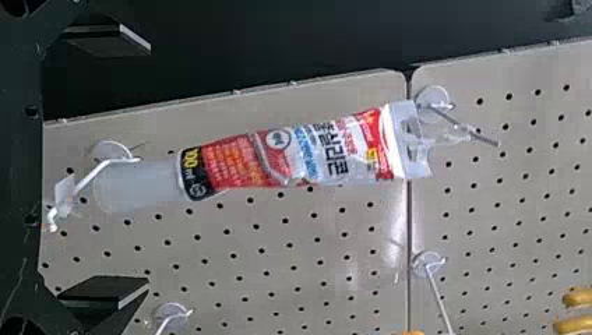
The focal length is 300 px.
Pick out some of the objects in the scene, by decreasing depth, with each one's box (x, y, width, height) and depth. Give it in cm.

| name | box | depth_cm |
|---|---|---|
| white pegboard hook | [412, 251, 43, 84] | 33.7 |
| beige pegboard panel | [410, 42, 182, 293] | 33.6 |
| beige pegboard panel | [40, 71, 368, 264] | 32.0 |
| white pegboard hook | [154, 303, 39, 32] | 31.6 |
| white pegboard hook | [415, 85, 85, 63] | 27.3 |
| white pegboard hook | [45, 141, 95, 92] | 25.5 |

